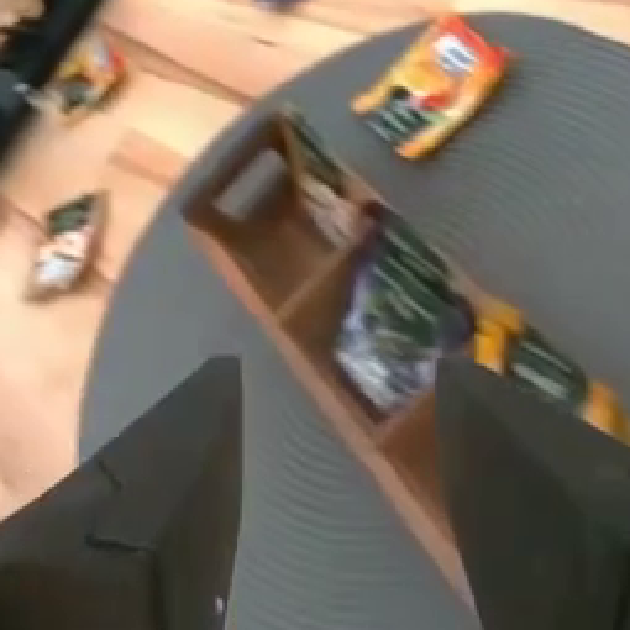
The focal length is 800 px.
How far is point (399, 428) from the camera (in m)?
0.303
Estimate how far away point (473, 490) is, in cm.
9.1
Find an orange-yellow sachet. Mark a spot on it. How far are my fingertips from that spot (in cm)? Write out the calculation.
Where the fingertips would meet: at (347, 391), depth ≈ 10.9 cm
Orange-yellow sachet: at (433, 85), depth ≈ 41.9 cm
Ahead = object depth − fingertip depth = 41.9 − 10.9 = 31.0 cm
Right of the fingertips ≈ 7.5 cm
Down from the fingertips ≈ -10.7 cm
Total distance = √(ahead² + right² + down²) = √(31.0² + 7.5² + (-10.7)²) = 33.6 cm
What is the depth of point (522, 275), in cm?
35.3
